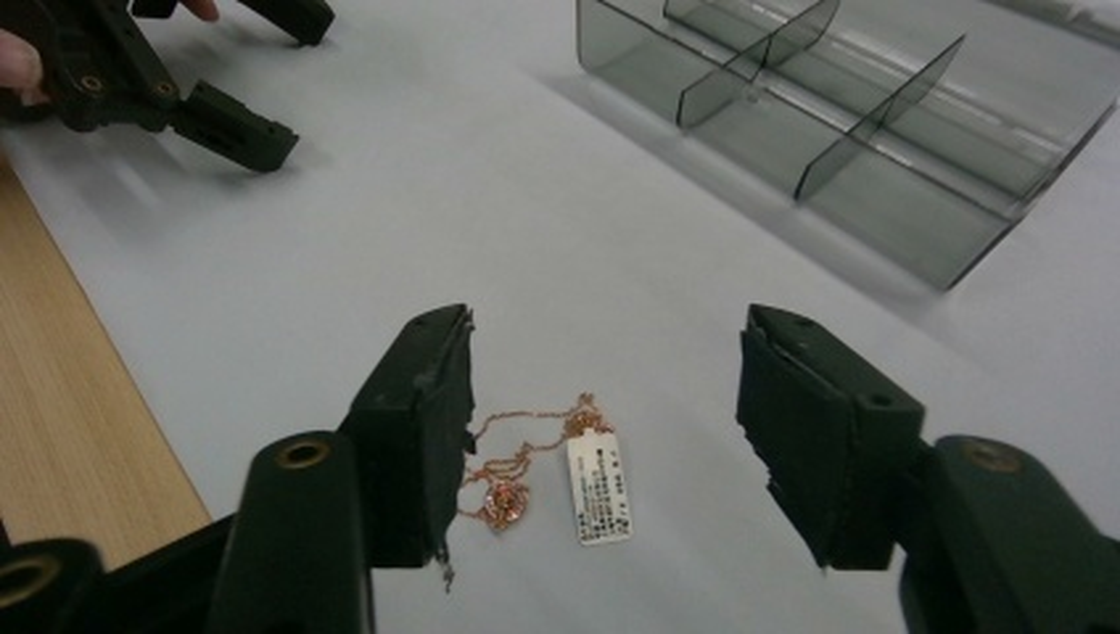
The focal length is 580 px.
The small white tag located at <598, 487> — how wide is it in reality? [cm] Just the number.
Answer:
1.6
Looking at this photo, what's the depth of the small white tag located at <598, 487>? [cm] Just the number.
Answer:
16.8
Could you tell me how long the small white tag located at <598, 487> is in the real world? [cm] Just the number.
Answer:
3.3
